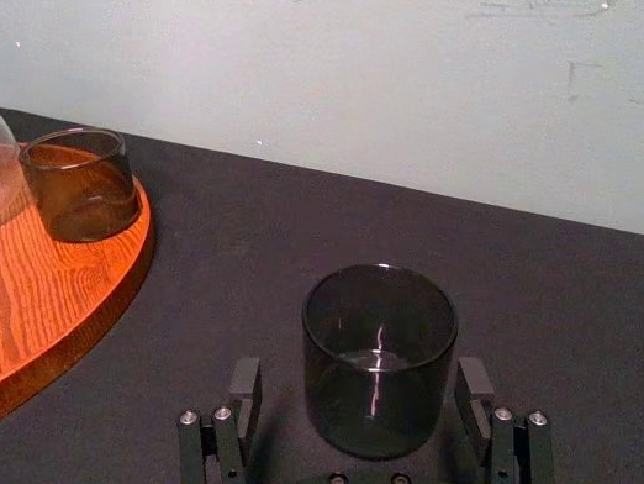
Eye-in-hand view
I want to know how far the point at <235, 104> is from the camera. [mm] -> The depth is 450 mm.
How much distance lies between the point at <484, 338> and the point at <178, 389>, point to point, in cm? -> Best guess: 16.4 cm.
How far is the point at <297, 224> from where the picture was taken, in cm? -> It's 36.7 cm away.
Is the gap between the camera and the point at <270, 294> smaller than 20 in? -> yes
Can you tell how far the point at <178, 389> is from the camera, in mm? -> About 243 mm from the camera.
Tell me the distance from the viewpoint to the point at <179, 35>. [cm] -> I'd say 43.5 cm.
